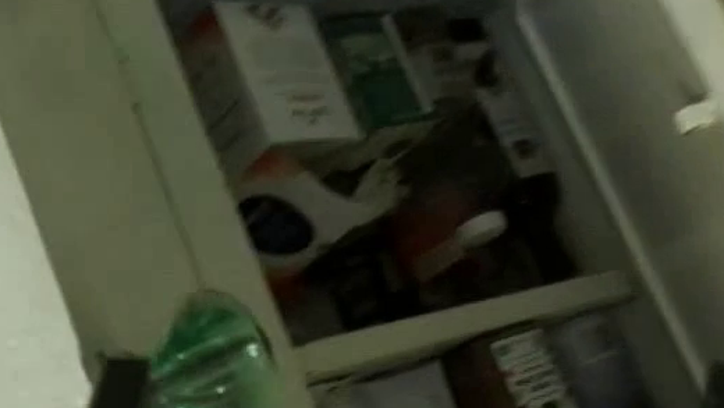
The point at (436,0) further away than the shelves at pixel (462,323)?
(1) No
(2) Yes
2
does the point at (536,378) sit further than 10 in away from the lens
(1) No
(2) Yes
2
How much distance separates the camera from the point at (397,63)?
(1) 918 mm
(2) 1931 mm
1
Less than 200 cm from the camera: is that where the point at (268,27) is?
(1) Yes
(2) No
1
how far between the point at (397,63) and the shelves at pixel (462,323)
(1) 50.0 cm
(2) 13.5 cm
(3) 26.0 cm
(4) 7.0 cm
3
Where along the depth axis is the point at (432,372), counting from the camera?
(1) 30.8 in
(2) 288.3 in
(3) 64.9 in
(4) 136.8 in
1
